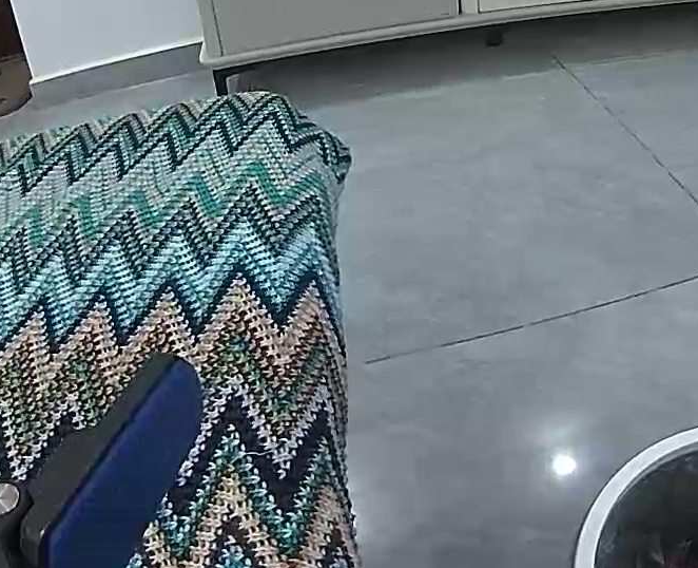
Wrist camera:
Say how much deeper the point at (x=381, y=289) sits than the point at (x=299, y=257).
67.3 cm
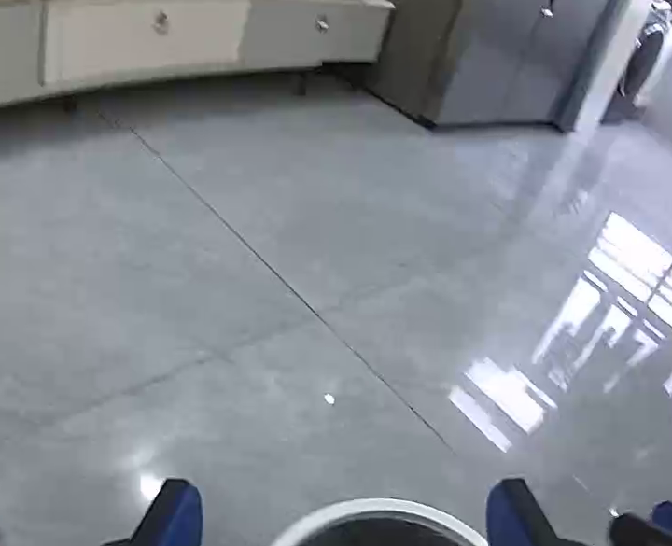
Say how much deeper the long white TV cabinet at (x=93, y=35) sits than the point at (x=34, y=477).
62.6 cm
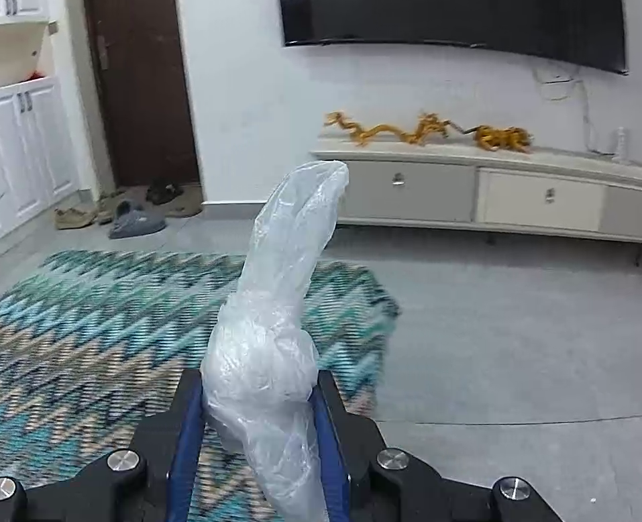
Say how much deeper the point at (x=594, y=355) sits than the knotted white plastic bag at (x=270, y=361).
95.8 cm
